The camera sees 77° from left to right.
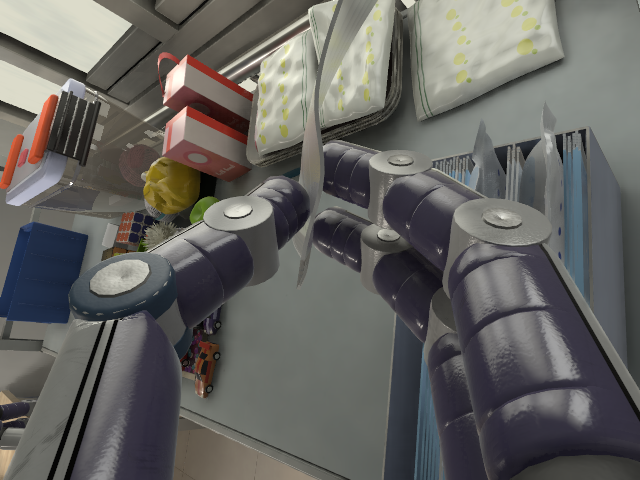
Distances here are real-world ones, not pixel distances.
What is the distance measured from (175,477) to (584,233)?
2.612 m

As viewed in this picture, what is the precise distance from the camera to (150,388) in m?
0.064

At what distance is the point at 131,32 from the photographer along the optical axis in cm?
75.1

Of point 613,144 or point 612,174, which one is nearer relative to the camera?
point 612,174

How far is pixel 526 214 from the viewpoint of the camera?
3.06 inches

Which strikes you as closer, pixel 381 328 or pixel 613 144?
pixel 613 144

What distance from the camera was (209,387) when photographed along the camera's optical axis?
0.525 meters

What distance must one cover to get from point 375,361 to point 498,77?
271 millimetres

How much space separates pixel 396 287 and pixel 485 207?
3.3cm

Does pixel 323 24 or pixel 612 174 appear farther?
pixel 323 24

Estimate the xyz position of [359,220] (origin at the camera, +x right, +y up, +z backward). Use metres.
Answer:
(0.012, 0.006, -0.125)

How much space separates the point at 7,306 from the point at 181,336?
1.224 meters

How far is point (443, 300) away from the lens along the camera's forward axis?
0.092 meters

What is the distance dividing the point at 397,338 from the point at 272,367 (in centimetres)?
24.8

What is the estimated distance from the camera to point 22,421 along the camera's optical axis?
1.729ft

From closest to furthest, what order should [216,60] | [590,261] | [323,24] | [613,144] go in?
[590,261] < [613,144] < [323,24] < [216,60]

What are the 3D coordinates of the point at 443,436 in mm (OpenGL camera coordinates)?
(22, -35, -73)

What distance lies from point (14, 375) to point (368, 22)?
2223 millimetres

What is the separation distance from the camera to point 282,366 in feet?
1.479

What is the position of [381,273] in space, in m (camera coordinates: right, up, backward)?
(0.017, -0.009, -0.109)

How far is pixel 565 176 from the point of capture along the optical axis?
7.69 inches

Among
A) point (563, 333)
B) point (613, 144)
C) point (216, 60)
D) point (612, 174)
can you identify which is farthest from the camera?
point (216, 60)

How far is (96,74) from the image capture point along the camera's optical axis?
89.8 centimetres
